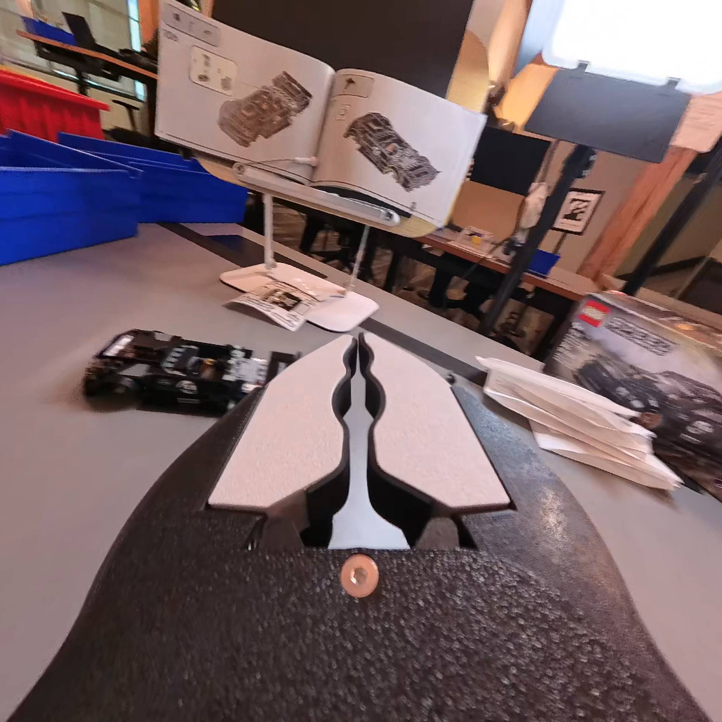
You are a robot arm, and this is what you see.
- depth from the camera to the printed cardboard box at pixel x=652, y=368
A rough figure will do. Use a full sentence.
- The printed cardboard box at pixel x=652, y=368 has a depth from the camera of 38 centimeters.
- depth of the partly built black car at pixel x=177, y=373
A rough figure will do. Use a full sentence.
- The partly built black car at pixel x=177, y=373 has a depth from the camera of 25 centimeters.
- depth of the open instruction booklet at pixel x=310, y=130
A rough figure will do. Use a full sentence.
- The open instruction booklet at pixel x=310, y=130 has a depth from the camera of 37 centimeters.
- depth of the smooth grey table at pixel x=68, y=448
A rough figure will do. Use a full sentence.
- The smooth grey table at pixel x=68, y=448 has a depth from the camera of 20 centimeters.
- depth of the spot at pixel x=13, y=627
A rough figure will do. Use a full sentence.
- The spot at pixel x=13, y=627 has a depth from the camera of 13 centimeters.
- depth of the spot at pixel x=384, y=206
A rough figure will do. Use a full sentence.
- The spot at pixel x=384, y=206 has a depth from the camera of 39 centimeters.
